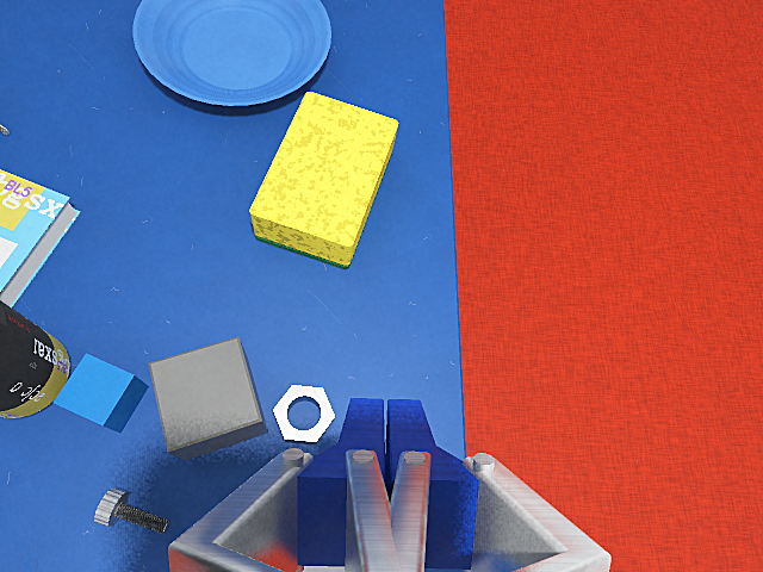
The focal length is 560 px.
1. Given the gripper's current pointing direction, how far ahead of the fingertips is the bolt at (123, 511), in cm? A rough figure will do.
12 centimetres.
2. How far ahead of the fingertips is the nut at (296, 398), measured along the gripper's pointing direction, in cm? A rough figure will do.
17 centimetres.
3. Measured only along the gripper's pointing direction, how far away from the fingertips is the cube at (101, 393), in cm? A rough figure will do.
14 centimetres.
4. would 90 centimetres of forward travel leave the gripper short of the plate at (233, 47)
No.
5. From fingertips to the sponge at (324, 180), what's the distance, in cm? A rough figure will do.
24 centimetres.
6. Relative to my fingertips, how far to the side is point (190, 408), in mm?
101 millimetres to the left.
